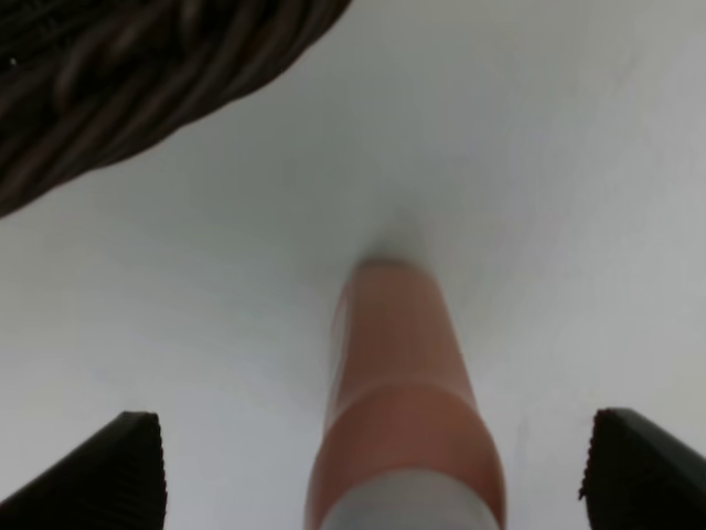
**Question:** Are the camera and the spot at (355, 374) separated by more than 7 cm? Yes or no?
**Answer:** Yes

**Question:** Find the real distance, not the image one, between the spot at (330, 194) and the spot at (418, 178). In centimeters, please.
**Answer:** Roughly 2.4 cm

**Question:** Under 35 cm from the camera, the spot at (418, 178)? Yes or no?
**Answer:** Yes

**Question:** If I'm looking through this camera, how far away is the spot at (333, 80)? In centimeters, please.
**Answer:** Roughly 17.4 cm

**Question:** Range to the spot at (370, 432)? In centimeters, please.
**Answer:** Roughly 10.8 cm

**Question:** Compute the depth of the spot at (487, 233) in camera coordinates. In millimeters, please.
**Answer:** Roughly 184 mm

